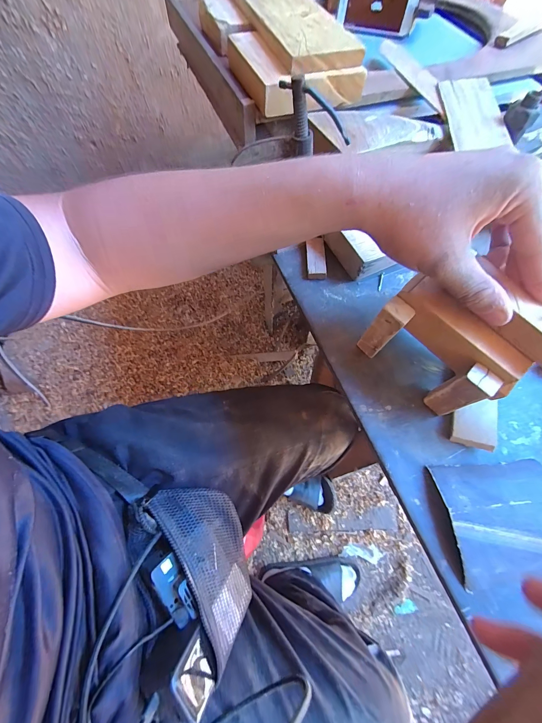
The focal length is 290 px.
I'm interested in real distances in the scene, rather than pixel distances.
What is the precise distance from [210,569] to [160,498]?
9.7 cm

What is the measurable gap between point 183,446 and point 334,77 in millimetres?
542

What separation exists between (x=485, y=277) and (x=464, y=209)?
0.048m

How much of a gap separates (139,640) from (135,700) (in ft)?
0.160

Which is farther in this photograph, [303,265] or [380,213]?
[303,265]

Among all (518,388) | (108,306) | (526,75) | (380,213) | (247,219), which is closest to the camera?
(380,213)

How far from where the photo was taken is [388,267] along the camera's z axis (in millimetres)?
343

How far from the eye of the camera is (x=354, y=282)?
0.334 metres

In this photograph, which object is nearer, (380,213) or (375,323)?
(380,213)

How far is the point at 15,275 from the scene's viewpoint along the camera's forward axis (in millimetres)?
195

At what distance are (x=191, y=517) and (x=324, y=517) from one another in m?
0.630

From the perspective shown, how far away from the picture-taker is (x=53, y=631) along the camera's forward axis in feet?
0.769

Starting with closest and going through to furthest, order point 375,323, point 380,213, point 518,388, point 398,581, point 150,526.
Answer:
point 380,213, point 375,323, point 518,388, point 150,526, point 398,581

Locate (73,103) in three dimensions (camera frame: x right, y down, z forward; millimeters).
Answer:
(-571, -748, 841)

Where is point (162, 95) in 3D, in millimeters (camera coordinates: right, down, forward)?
(-338, -829, 906)

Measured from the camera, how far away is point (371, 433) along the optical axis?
0.853 ft

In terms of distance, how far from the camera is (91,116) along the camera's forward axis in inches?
34.49

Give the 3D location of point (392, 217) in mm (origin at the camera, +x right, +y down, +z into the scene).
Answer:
(73, -87, 175)

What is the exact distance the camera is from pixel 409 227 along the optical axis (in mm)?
174

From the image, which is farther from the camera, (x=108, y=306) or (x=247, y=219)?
(x=108, y=306)

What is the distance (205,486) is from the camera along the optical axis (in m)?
0.372

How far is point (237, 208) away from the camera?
19.7cm

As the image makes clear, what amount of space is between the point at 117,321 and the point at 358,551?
1.081m
